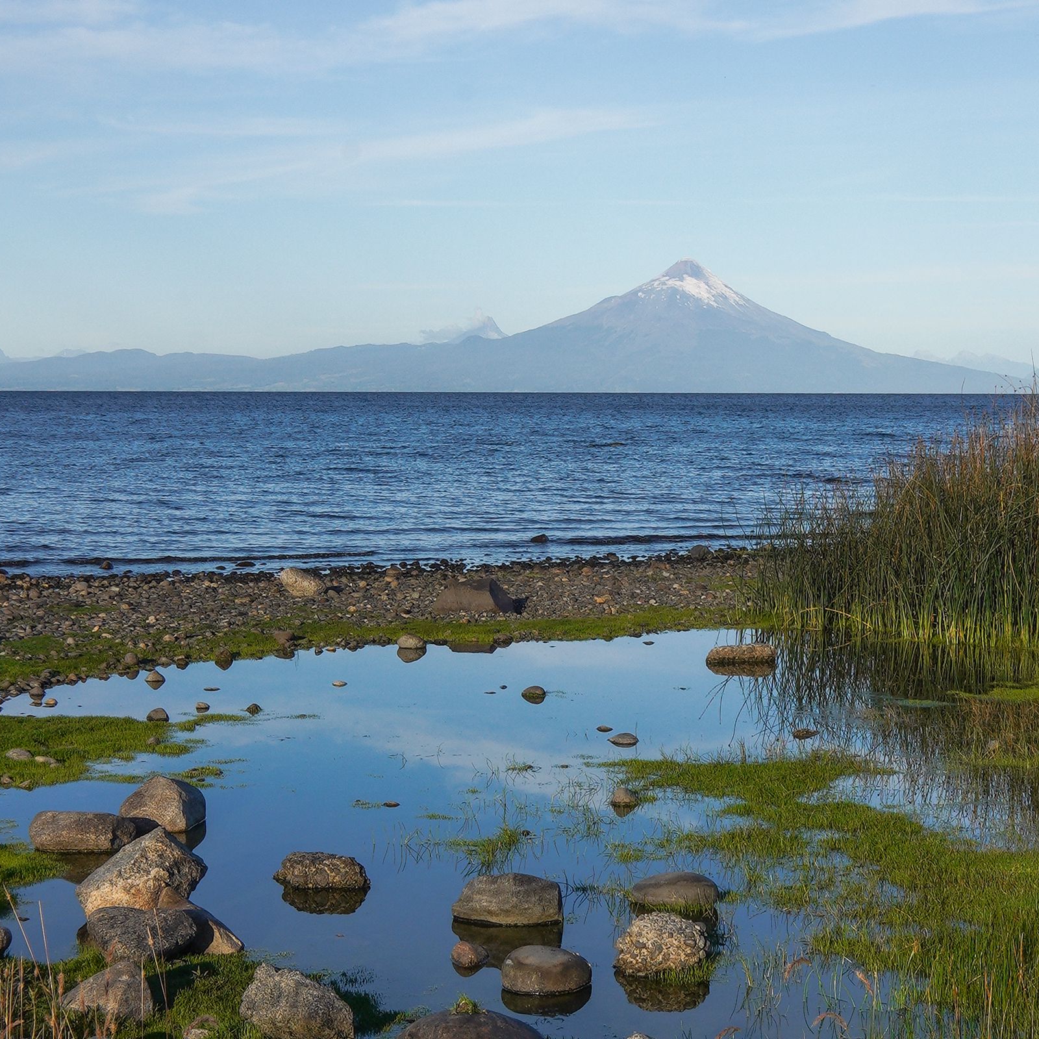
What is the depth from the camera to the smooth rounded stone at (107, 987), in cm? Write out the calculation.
Opposite edges: (64, 995), (153, 1012)
Real size across the view ≈ 37.5 cm
Size in pixels = √((153 - 64)² + (1012 - 995)²) = 91 px
Focal length ≈ 1210 px
Depth = focal length · real size / size in pixels = 1210 · 37.5 / 91 = 498.6 cm
